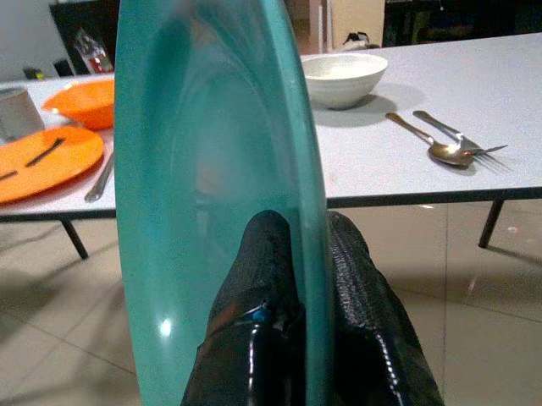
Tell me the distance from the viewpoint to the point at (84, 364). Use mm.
About 951 mm.

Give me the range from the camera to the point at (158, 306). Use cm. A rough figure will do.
Somewhere near 19 cm.

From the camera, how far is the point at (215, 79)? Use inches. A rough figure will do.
Somewhere near 5 in.

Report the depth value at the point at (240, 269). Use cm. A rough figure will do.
About 7 cm from the camera.

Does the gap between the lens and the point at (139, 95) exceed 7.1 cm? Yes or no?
Yes

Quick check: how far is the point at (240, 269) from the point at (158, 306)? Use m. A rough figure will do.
0.14 m or so.

